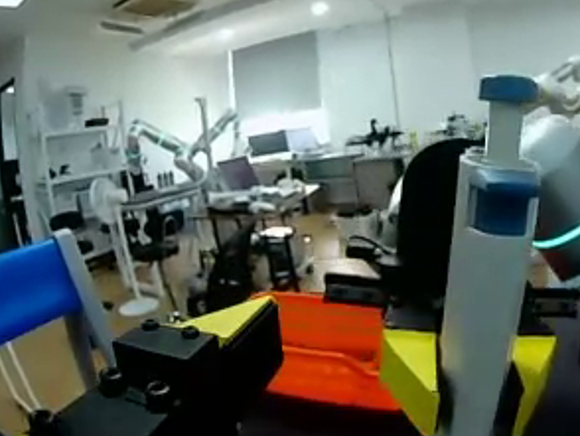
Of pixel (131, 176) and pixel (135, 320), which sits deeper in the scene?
pixel (131, 176)
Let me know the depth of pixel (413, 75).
approx. 4.89 m
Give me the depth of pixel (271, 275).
approx. 2.91 m
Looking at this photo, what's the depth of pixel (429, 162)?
approx. 0.20 m
